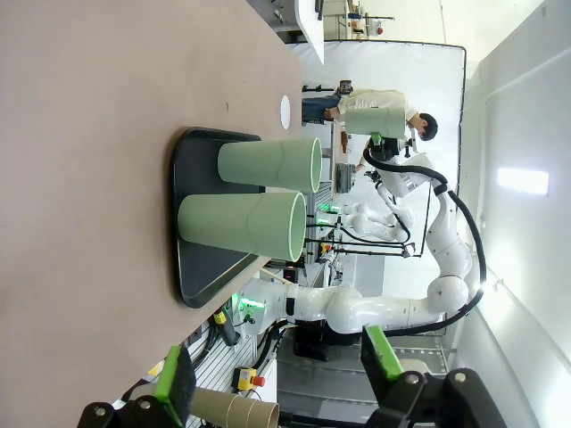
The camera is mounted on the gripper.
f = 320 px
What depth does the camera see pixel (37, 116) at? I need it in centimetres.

Somewhere near 18.5 cm.

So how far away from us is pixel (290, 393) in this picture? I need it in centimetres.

About 315.4 cm.

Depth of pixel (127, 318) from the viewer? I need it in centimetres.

Approximately 31.6 cm.

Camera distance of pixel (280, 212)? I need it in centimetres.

Approximately 35.2 cm.

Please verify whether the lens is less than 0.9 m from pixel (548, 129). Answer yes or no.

No.

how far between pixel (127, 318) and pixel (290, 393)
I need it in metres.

Around 3.348 m, point to point.

